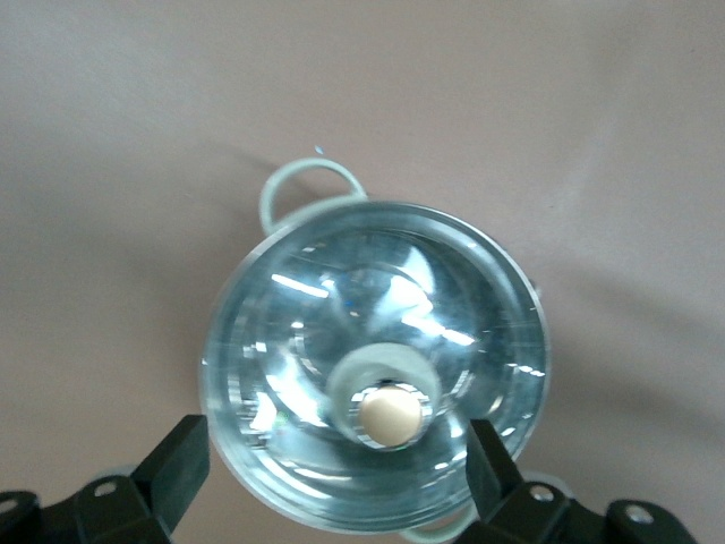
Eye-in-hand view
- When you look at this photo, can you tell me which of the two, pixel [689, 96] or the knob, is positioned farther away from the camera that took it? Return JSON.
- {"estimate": "pixel [689, 96]"}
